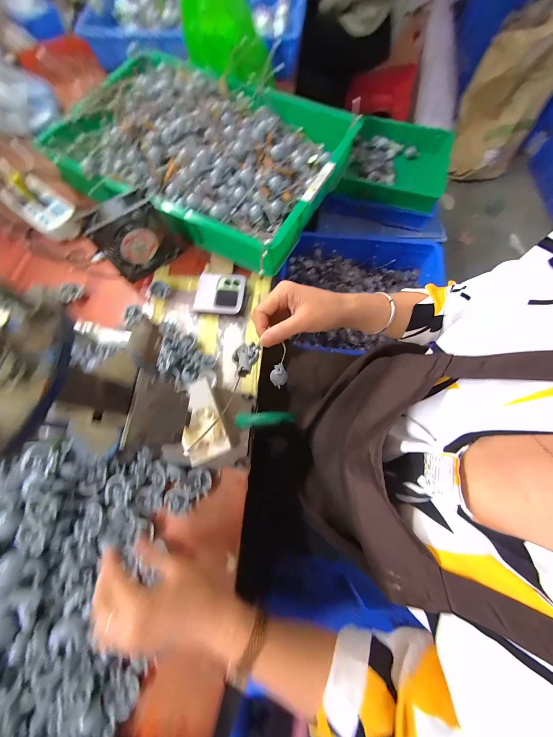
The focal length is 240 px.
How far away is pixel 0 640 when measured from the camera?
27.6 cm

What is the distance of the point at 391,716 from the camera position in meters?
0.22

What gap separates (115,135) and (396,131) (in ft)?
4.05

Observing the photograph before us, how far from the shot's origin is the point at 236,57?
556mm

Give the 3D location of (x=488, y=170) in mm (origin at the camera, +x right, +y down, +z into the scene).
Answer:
(1518, -1418, 1749)

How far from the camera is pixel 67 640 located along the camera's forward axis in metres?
0.28

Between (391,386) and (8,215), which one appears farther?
(8,215)

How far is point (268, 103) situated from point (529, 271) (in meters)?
0.65

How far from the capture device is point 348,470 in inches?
10.82

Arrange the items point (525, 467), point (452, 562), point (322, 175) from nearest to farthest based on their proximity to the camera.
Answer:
1. point (525, 467)
2. point (452, 562)
3. point (322, 175)

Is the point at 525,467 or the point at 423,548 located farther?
the point at 423,548

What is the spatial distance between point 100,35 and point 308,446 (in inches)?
53.96

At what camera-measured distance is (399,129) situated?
1106 millimetres

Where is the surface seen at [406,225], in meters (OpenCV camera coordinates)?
(0.563, -0.623, 1.061)

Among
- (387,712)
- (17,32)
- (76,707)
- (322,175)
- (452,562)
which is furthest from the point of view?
(17,32)

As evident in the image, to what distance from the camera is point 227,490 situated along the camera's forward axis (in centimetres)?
37.5

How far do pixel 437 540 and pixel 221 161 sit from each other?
658 mm

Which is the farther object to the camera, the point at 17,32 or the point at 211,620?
the point at 17,32

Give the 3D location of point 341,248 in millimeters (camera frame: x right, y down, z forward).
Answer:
(269, -498, 1011)

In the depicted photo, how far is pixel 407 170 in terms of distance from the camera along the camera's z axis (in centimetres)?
123.1

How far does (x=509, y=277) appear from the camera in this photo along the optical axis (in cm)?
23.3

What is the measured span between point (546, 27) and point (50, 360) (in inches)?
109.22

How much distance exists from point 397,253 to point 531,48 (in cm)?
172.0
